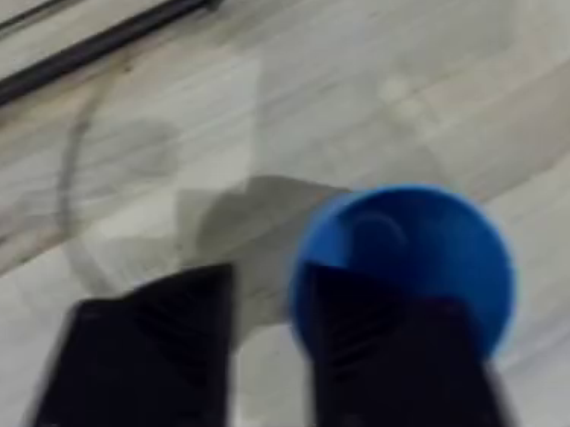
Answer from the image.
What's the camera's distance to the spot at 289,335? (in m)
0.291 m
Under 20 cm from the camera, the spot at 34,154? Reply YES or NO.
NO
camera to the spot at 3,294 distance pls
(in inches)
10.5 in
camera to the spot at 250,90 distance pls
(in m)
0.275 m
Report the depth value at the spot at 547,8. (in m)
0.295 m
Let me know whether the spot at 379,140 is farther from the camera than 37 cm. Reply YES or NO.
NO
